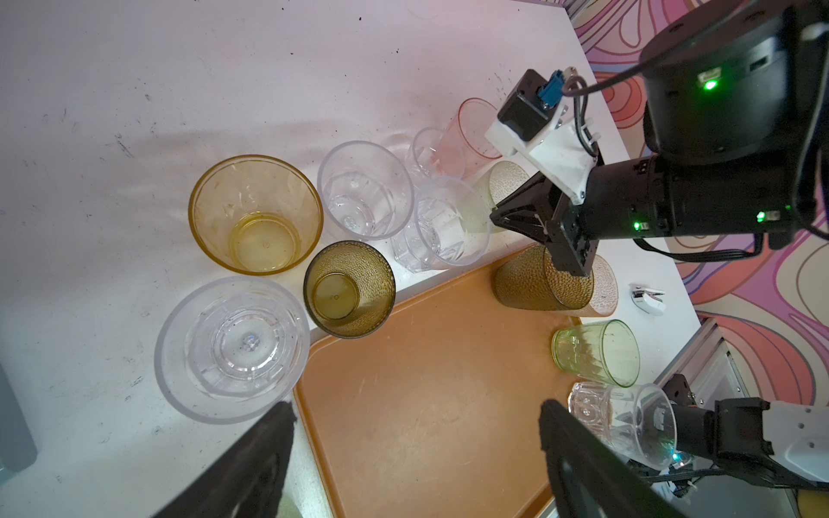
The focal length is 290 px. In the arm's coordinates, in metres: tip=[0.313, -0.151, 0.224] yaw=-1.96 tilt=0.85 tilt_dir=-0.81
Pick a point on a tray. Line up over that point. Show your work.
Tray: pixel (419, 400)
Where the gripper would land: (321, 374)
Error right in the image ≈ 0.103 m
Error up in the image ≈ -0.029 m
Image right, in the arm's axes = (cos(yaw), sin(yaw)) = (cos(-1.96), sin(-1.96)) = (-0.379, -0.925)
Image up, in the arm's axes = (-sin(yaw), cos(yaw)) = (0.925, -0.379)
Move = error right × image right + error up × image up = 0.103 × (-0.379, -0.925) + (-0.029) × (0.925, -0.379) = (-0.066, -0.084) m
New position = tip + move = (0.313, -0.151) + (-0.066, -0.084) = (0.247, -0.235) m
Distance to move = √((-0.066)² + (-0.084)²) = 0.107 m
Already lined up (within 0.02 m)? 0.107 ≥ 0.02, so no
